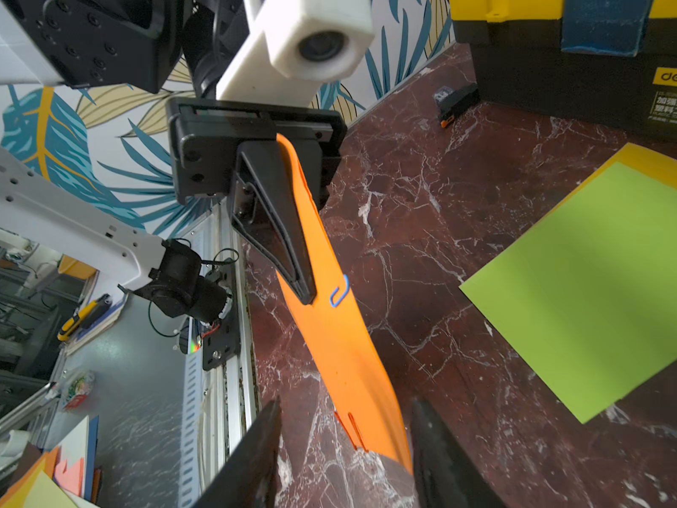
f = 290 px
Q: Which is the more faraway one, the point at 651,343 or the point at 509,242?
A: point at 509,242
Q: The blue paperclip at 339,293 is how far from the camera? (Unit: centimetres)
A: 12.4
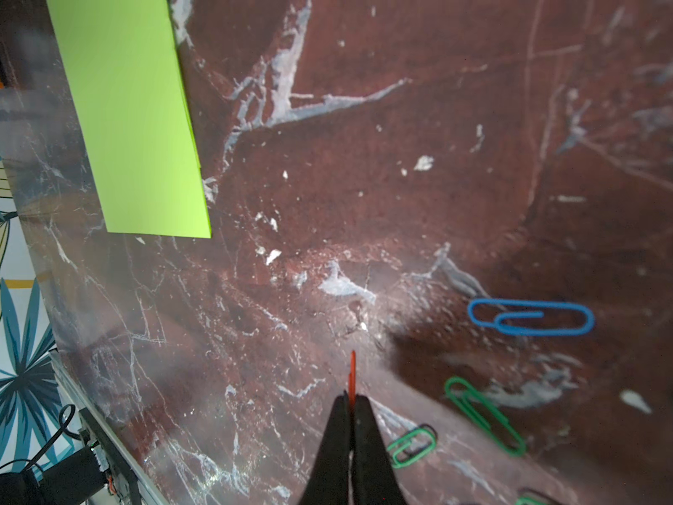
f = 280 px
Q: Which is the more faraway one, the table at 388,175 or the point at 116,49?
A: point at 116,49
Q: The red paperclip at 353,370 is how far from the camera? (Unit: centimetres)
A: 10.6
